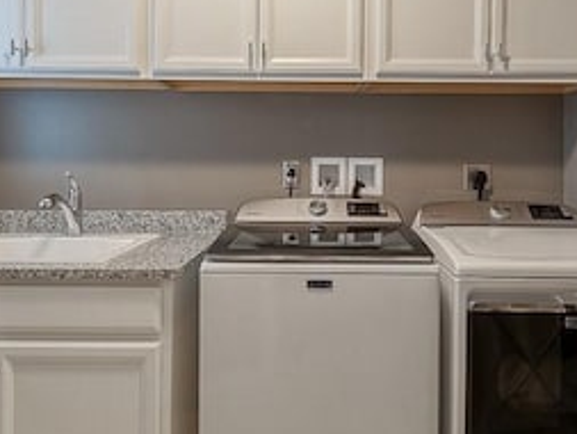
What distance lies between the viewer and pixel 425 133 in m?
2.54

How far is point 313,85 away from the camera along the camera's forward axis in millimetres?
2361

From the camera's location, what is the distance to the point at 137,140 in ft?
8.47

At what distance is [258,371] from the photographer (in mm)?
1839

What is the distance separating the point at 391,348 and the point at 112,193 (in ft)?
4.32

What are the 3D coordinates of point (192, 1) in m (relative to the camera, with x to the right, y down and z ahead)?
(-0.32, -0.74, 2.19)

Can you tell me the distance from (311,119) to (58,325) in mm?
1213

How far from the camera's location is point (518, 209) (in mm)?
2430

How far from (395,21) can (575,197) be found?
3.16 feet

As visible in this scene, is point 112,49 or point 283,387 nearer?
point 283,387

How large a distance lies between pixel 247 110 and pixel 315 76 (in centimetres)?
42

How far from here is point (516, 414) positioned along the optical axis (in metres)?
1.78

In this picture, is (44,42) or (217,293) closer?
(217,293)

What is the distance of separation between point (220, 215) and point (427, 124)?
0.88 meters

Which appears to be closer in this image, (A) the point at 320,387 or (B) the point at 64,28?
(A) the point at 320,387

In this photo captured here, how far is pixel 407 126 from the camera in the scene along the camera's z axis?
254 centimetres

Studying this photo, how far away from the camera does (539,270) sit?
1.76 metres

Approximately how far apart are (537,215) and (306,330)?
1087 mm

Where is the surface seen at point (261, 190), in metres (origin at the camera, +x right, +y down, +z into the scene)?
(-0.10, -0.11, 2.58)

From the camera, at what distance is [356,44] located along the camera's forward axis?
2193 millimetres

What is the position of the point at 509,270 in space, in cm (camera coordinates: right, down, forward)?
(59, 14, 176)
